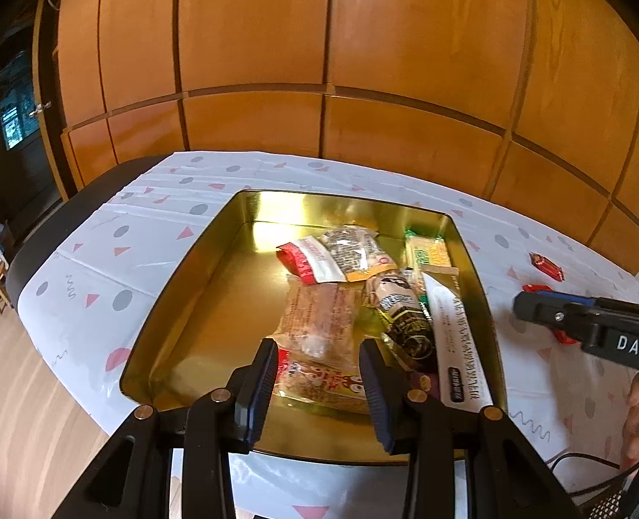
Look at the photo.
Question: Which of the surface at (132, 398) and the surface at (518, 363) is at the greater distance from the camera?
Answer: The surface at (518, 363).

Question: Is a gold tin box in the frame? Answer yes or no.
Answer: Yes.

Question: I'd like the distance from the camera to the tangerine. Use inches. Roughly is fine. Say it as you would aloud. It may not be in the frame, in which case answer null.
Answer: null

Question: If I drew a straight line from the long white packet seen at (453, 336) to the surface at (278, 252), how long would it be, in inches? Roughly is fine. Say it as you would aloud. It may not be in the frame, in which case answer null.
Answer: Eight inches.

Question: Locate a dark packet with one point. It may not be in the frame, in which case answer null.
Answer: (405, 319)

